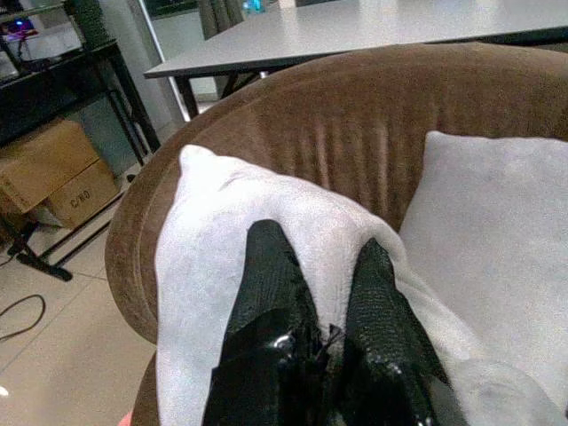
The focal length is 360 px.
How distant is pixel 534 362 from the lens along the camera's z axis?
33.8 cm

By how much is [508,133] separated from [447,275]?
242 millimetres

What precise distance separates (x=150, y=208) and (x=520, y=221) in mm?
509

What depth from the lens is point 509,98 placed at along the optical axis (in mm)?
493

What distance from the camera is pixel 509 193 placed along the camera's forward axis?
384mm

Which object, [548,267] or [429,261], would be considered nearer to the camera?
[548,267]

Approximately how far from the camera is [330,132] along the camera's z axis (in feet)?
1.99

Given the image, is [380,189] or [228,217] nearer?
[228,217]

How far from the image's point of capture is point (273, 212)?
0.307ft

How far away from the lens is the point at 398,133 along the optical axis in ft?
1.87

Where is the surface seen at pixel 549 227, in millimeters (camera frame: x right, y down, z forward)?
(260, 16, 357)

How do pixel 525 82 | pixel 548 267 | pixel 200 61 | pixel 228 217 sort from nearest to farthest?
1. pixel 228 217
2. pixel 548 267
3. pixel 525 82
4. pixel 200 61

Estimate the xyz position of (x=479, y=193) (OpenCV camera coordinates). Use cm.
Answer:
(21.5, -1.9, 40.1)

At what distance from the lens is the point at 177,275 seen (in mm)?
122

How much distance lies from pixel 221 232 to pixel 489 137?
510mm

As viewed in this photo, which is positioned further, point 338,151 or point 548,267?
point 338,151

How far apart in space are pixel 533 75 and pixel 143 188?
60.3 cm

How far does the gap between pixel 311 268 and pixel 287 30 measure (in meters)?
1.03

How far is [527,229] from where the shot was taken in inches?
14.33

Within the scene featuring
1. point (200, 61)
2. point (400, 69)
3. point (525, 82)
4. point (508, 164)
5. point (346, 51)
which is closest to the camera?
point (508, 164)

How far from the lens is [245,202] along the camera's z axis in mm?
112

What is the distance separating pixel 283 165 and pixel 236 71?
320 mm

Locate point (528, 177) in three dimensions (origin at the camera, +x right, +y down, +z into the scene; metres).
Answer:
(0.259, -0.037, 0.386)
